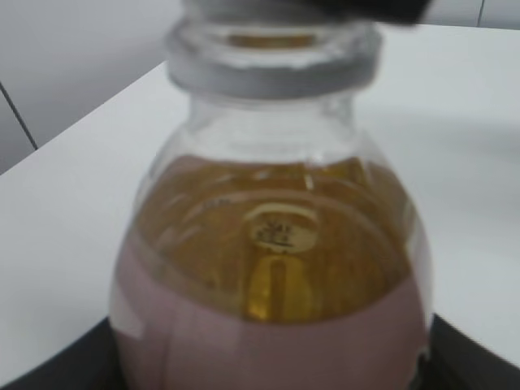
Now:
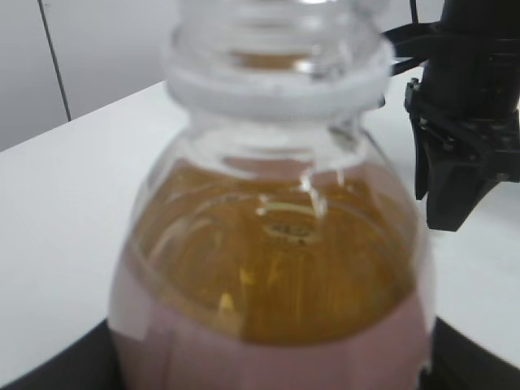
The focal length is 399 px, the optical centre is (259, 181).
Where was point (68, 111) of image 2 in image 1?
[33, 141]
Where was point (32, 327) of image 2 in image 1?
[20, 371]
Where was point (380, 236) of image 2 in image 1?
[357, 207]
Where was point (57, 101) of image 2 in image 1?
[20, 133]
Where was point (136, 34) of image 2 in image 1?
[85, 46]
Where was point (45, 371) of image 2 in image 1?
on the gripper
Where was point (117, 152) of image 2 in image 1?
[84, 173]
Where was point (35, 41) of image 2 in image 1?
out of view
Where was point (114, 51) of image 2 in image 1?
[66, 69]
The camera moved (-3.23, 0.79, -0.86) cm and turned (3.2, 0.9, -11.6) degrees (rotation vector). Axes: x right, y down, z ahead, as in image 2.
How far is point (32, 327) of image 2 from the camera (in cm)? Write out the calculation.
Same point in image 1: (20, 371)
Lens distortion: small
Without the rotation = (20, 371) rotated by (-3.2, -0.9, 11.6) degrees = (-32, 346)
Parallax in x = -32 - 32 = -64 px
Pixels from centre = -32 - 259 = -291 px
Depth = (focal length * move right - pixels from centre * move ahead) / parallax = (399 * (-3.23) - (-291) * (-0.86)) / (-64) = (-1288.77 - 250.26) / (-64) = -1539.03 / (-64) = 24.0 cm
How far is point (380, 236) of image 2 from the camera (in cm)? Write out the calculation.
Same point in image 1: (357, 207)
Lens distortion: small
Without the rotation = (357, 207) rotated by (-3.2, -0.9, 11.6) degrees = (342, 248)
Parallax in x = 342 - 380 = -38 px
Pixels from centre = 342 - 259 = 83 px
Depth = (focal length * move right - pixels from centre * move ahead) / parallax = (399 * (-3.23) - 83 * (-0.86)) / (-38) = (-1288.77 - (-71.38)) / (-38) = -1217.39 / (-38) = 32.0 cm
